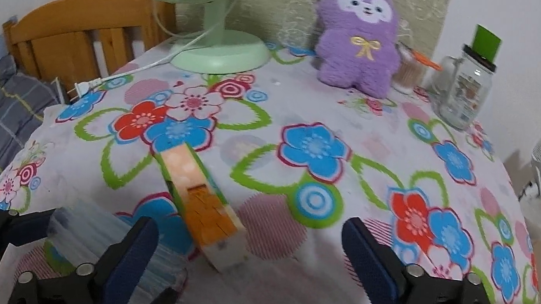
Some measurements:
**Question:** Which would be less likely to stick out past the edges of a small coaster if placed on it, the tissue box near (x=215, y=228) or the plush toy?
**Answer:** the tissue box

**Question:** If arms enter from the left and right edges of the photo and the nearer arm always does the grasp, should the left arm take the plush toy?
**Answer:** no

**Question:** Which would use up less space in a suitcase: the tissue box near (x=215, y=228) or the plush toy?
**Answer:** the tissue box

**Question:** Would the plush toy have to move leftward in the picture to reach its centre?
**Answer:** yes

